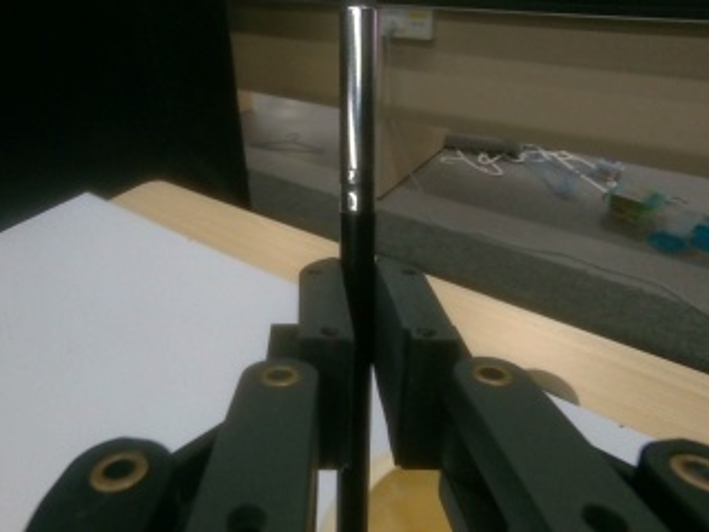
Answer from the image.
The estimated depth of the stick seen at x=353, y=275 from the camera is 98 mm.
The estimated depth of the point at x=320, y=80 from the camera is 1814 mm.
The estimated depth of the point at x=29, y=453 from the camera is 293 mm.
The estimated depth of the point at x=497, y=397 from the camera is 68 mm.
The estimated depth of the point at x=136, y=43 from the camera is 1015 mm.
The estimated depth of the point at x=220, y=76 from the camera is 1264 mm.
The photo places the point at x=331, y=167 at a depth of 2203 mm.
